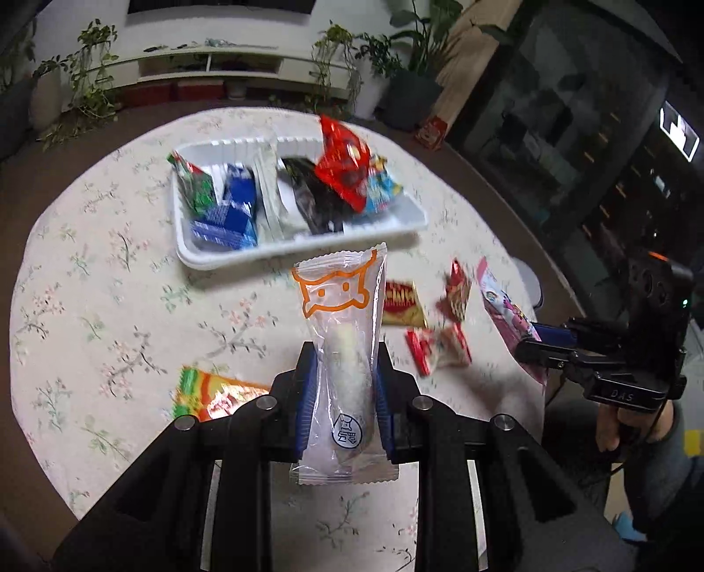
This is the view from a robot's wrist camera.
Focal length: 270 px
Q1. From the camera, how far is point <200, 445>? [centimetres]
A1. That's 6 centimetres.

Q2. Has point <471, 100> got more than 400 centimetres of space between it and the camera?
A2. No

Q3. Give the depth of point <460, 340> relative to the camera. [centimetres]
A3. Its depth is about 26 centimetres.

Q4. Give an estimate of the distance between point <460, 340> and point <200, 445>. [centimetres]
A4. Roughly 26 centimetres in a straight line.

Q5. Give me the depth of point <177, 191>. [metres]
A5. Depth: 0.21 metres.

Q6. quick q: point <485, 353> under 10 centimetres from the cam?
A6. No

